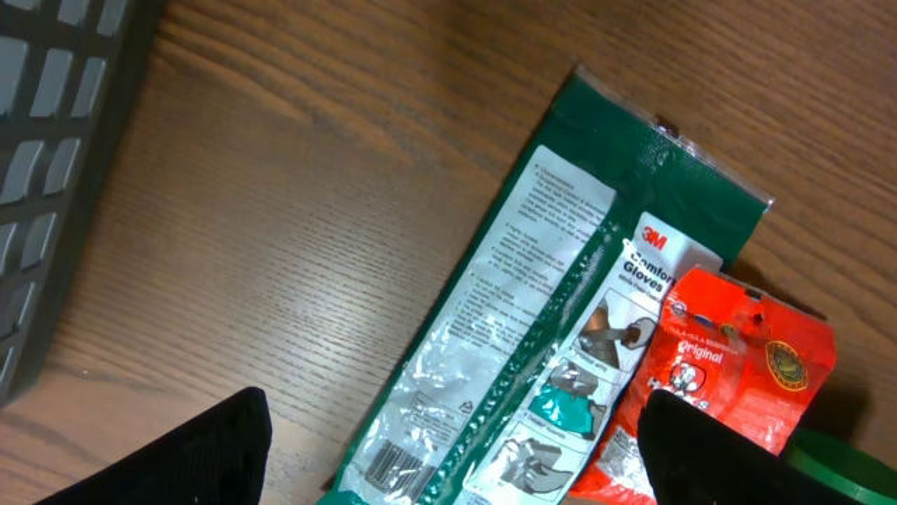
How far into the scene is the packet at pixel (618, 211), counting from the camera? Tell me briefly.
Roughly 0.251 meters from the viewpoint.
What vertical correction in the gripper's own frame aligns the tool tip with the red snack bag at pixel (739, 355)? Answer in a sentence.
Shift 0.089 meters down.
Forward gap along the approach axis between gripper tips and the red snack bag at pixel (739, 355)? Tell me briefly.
Estimated 0.129 meters.
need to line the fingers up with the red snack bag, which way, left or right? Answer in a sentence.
Pretty sure it's right.
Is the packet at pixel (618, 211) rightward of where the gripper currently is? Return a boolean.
true
